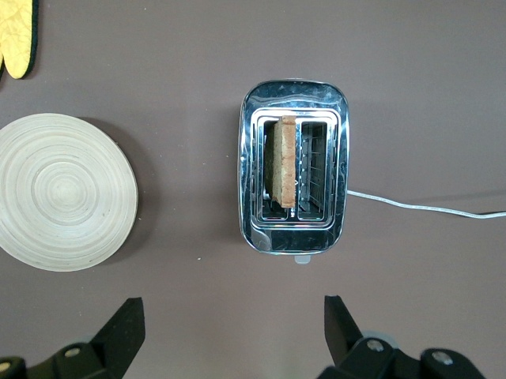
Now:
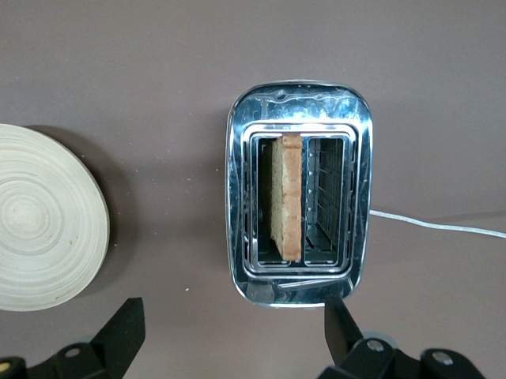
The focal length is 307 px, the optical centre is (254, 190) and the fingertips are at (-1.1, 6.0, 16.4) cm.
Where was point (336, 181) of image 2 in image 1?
[323, 158]
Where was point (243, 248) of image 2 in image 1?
[250, 205]
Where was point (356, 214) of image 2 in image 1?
[338, 179]
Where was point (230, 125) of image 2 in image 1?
[243, 111]
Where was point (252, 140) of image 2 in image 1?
[259, 122]
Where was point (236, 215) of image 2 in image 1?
[245, 178]
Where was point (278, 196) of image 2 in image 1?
[278, 162]
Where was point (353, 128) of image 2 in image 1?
[335, 114]
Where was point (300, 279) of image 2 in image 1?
[294, 230]
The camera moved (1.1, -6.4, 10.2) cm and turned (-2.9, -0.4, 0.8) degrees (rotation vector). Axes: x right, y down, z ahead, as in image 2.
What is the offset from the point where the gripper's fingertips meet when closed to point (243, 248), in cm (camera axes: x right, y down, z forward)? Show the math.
Same point in image 1: (250, 205)
Lens distortion: small
With the camera's turn undone = (250, 205) rotated by (2.9, 0.4, -0.8) degrees = (252, 189)
Disparity in y = 189 − 248 = -59 px
Pixels from centre = 189 − 190 = -1 px
Depth = (focal length × move down − pixels from centre × move ahead) ÷ disparity = (307 × (-6.4) − (-1) × 10.2) ÷ (-59) = (-1964.8 − (-10.2)) ÷ (-59) = -1954.6 ÷ (-59) = 33.1 cm
Right of the camera = (x − centre x) × depth ÷ focal length = (243 − 254) × 33.1 ÷ 307 = -1.2 cm
Down from the camera = (y − centre y) × depth ÷ focal length = (248 − 190) × 33.1 ÷ 307 = 6.3 cm
From the fingertips = (right, down, depth) − fingertips = (-1.2, 6.3, 33.1) − (-1.1, 6.0, 16.4) = (-0.1, 0.3, 16.7) cm
Would the fingertips close on that exact spot? no
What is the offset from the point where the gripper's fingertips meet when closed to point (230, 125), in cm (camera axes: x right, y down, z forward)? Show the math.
Same point in image 1: (243, 111)
Lens distortion: small
With the camera's turn undone = (243, 111) rotated by (2.9, 0.4, -0.8) degrees = (244, 94)
Disparity in y = 94 − 125 = -31 px
Pixels from centre = 94 − 190 = -96 px
Depth = (focal length × move down − pixels from centre × move ahead) ÷ disparity = (307 × (-6.4) − (-96) × 10.2) ÷ (-31) = (-1964.8 − (-979.2)) ÷ (-31) = -985.6 ÷ (-31) = 31.8 cm
Right of the camera = (x − centre x) × depth ÷ focal length = (230 − 254) × 31.8 ÷ 307 = -2.5 cm
Down from the camera = (y − centre y) × depth ÷ focal length = (125 − 190) × 31.8 ÷ 307 = -6.7 cm
From the fingertips = (right, down, depth) − fingertips = (-2.5, -6.7, 31.8) − (-1.1, 6.0, 16.4) = (-1.4, -12.7, 15.4) cm
Would the fingertips close on that exact spot? no
